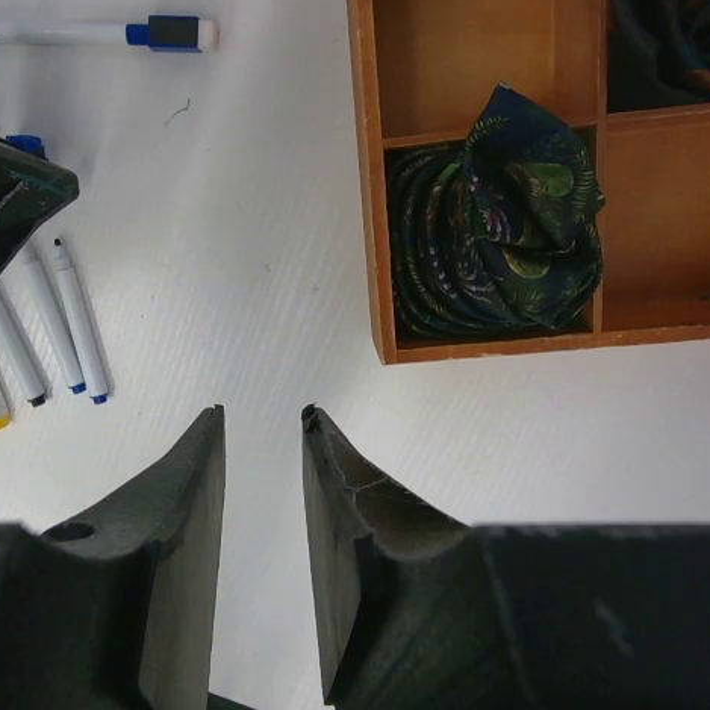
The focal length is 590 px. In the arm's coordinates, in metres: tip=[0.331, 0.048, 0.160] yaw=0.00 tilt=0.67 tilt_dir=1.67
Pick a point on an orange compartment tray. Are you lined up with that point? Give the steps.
Orange compartment tray: pixel (370, 182)
Where the gripper would land if lowered straight down: (289, 314)
Offset right in the image ≈ 0.033 m
Offset up in the image ≈ 0.062 m
Image right, in the arm's axes = (cos(yaw), sin(yaw)) = (cos(0.00), sin(0.00)) = (1.000, 0.000)
Image up, in the arm's axes = (-sin(yaw), cos(yaw)) = (0.000, 1.000)
Move = offset right · image right + offset up · image up = 0.033 · (1.000, 0.000) + 0.062 · (0.000, 1.000) = (0.033, 0.062) m
New position = tip + move = (0.331, 0.048) + (0.033, 0.062) = (0.364, 0.110) m
Length of the move = √(0.033² + 0.062²) = 0.070 m
Lined up (within 0.02 m)? 0.070 ≥ 0.02, so no
